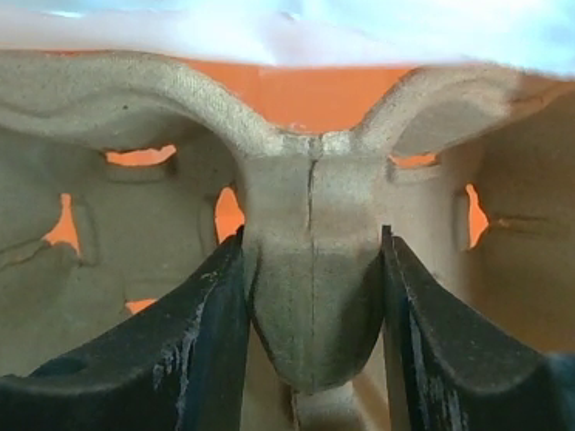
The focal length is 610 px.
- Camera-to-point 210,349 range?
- Roughly 0.098 m from the viewpoint.
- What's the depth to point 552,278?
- Roughly 0.159 m from the viewpoint.
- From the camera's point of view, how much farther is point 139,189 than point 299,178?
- Point 139,189 sits 0.041 m further back.
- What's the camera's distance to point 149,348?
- Its depth is about 0.085 m.
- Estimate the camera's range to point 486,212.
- Maybe 0.163 m.
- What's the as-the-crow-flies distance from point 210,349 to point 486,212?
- Estimated: 0.095 m.
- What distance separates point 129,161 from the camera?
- 0.158 m, roughly.
